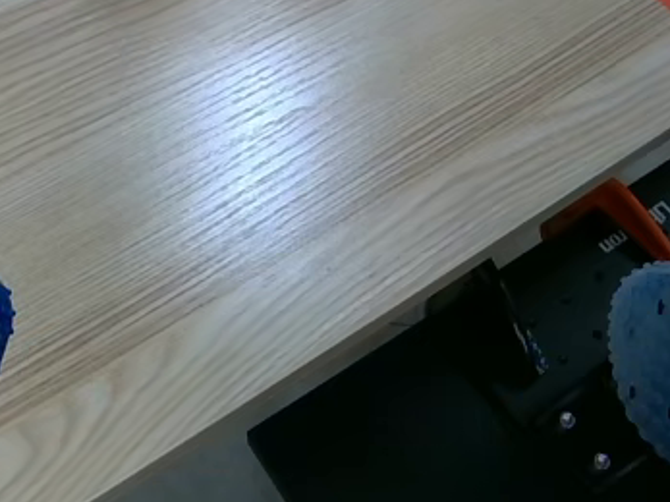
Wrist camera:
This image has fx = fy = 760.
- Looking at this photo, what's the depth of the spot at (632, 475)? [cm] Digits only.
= 46.4
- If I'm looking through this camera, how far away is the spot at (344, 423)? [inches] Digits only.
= 19.1
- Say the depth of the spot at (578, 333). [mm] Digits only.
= 509
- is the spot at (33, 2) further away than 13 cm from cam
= yes
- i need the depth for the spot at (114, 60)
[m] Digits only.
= 0.307
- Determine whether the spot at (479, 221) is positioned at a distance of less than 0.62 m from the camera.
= yes
